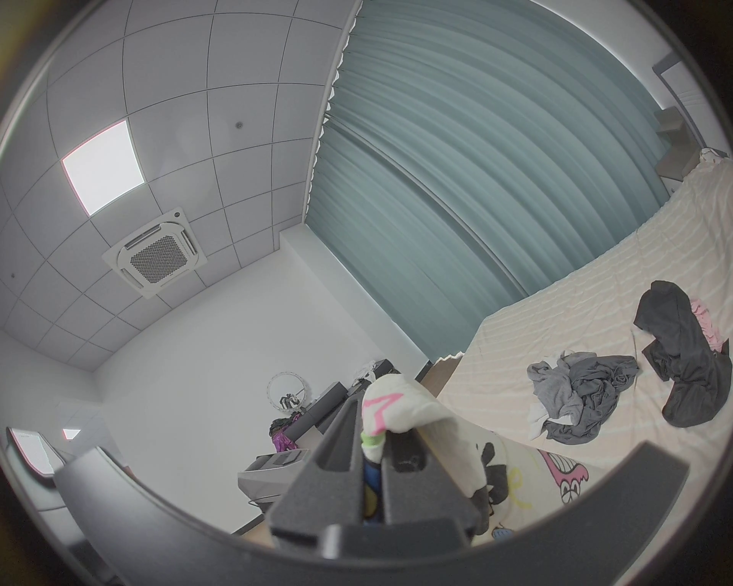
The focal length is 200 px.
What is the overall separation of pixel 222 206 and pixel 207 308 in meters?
1.443

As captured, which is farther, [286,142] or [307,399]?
[307,399]

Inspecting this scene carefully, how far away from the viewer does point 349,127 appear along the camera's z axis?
1557 mm

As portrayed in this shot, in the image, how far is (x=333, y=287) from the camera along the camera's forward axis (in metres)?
2.682

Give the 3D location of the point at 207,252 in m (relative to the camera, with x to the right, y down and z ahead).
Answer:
(-1.955, -0.507, 2.009)

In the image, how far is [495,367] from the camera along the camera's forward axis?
0.853 metres

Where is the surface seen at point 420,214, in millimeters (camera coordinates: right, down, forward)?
(474, -684, 1626)

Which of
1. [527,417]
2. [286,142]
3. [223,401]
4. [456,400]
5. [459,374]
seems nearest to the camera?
[527,417]

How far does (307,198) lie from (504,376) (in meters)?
2.972

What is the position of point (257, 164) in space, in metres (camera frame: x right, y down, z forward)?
(-1.129, -1.331, 1.659)

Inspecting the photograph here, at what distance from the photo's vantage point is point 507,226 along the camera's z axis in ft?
3.839

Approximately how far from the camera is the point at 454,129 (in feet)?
3.427

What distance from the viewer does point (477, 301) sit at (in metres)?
1.668

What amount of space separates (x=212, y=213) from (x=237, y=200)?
0.308 meters

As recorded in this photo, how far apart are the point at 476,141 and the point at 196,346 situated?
3.585 metres

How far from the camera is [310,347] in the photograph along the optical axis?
254.0cm

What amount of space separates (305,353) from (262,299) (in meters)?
0.992

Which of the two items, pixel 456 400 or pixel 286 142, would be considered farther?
pixel 286 142

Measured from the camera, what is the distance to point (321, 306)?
2.822m

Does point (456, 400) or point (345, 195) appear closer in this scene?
point (456, 400)

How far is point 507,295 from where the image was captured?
55.95 inches

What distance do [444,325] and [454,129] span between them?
6.063 feet

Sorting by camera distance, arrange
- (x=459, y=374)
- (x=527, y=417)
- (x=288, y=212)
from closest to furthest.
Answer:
(x=527, y=417) → (x=459, y=374) → (x=288, y=212)
